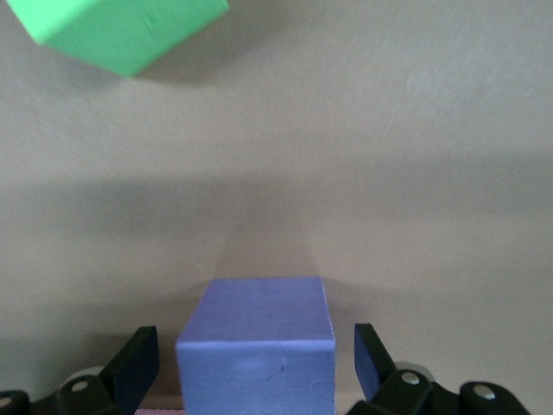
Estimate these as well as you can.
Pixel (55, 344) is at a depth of 20 cm.
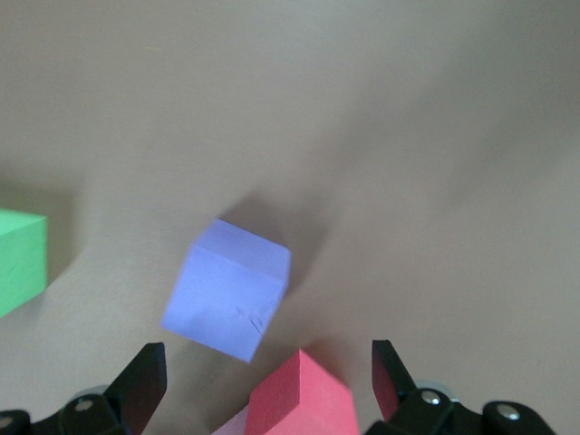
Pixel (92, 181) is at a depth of 25 cm.
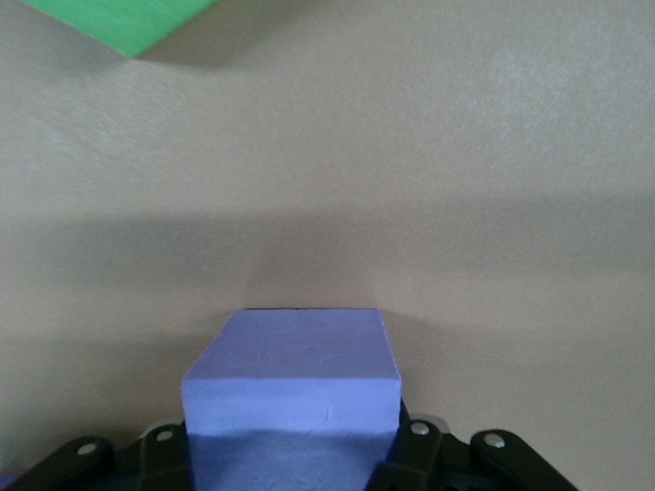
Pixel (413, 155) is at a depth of 15 cm.
